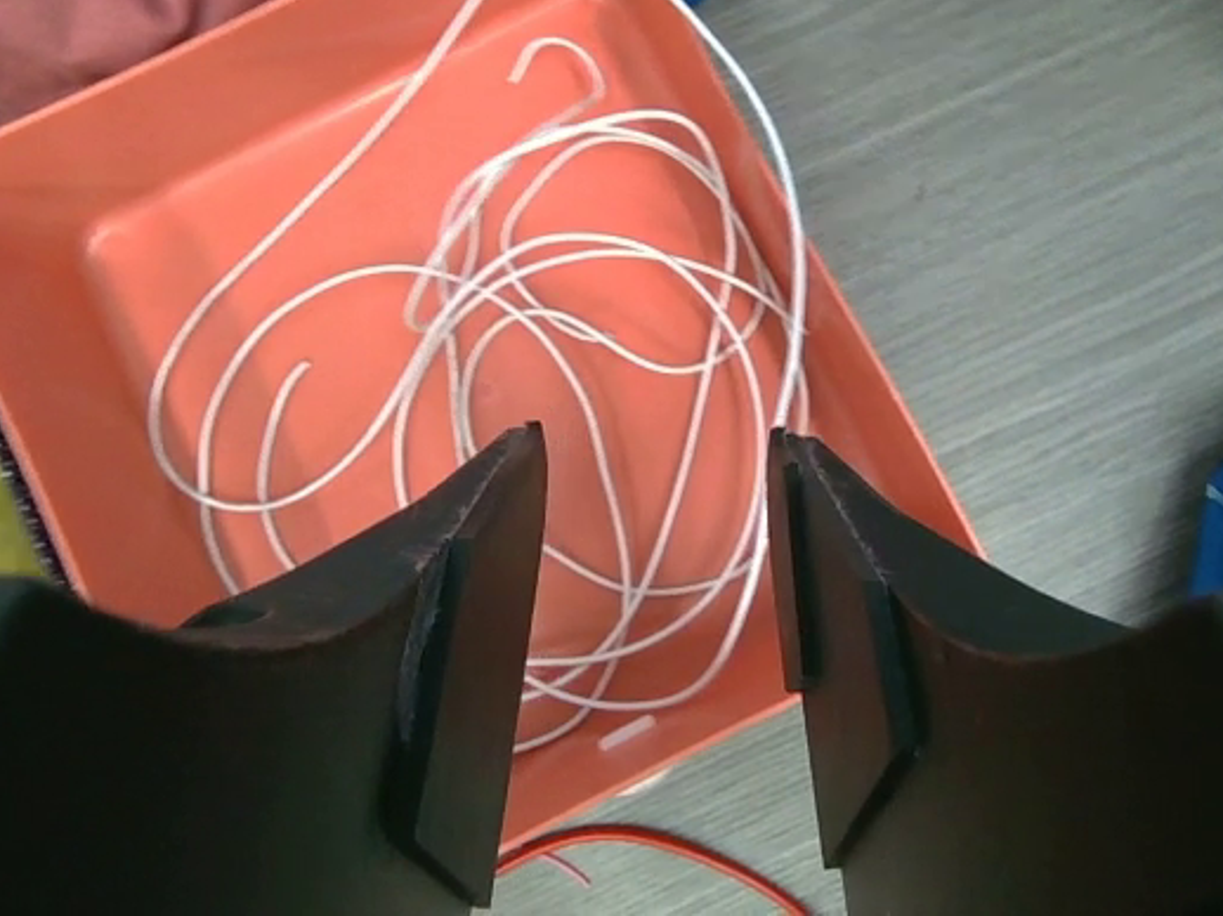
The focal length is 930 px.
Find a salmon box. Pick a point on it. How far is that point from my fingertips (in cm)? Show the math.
Where the fingertips would meet: at (659, 460), depth ≈ 14.9 cm
Salmon box: at (60, 185), depth ≈ 23.4 cm
Forward = object depth - fingertip depth = 23.4 - 14.9 = 8.5 cm
Right of the fingertips ≈ -15.5 cm
Down from the fingertips ≈ -6.0 cm
Total distance = √(forward² + right² + down²) = √(8.5² + (-15.5)² + (-6.0)²) = 18.7 cm
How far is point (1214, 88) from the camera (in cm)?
26.9
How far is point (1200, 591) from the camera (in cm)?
23.8
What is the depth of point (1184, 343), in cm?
26.3
